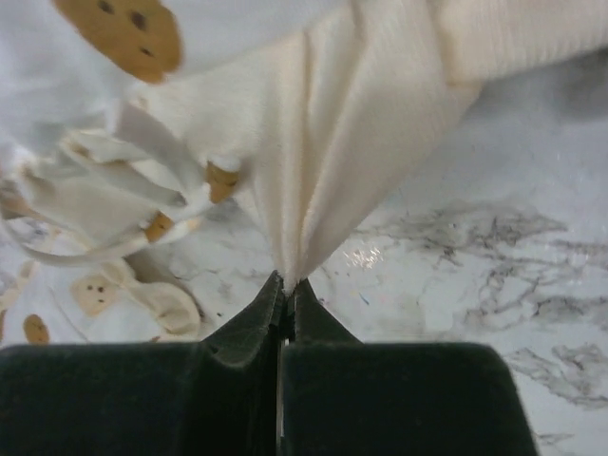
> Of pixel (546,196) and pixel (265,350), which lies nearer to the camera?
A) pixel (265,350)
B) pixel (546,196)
A)
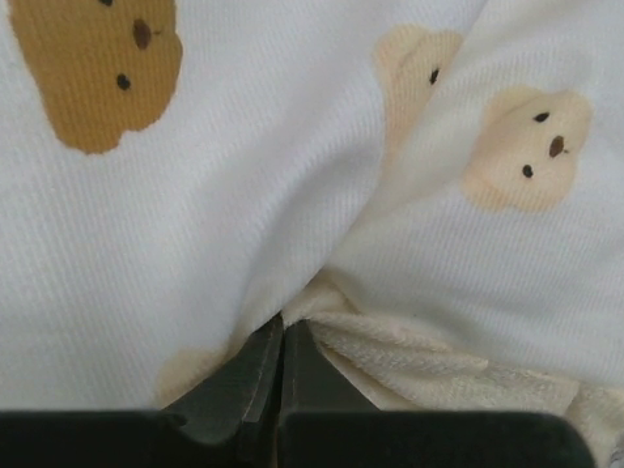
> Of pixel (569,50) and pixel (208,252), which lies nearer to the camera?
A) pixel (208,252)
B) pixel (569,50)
A)
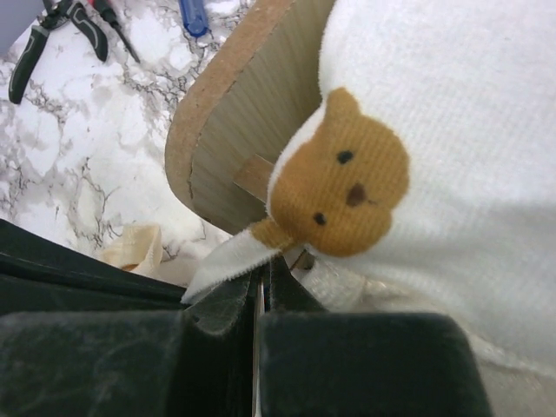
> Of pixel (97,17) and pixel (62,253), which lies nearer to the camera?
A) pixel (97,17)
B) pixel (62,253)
B)
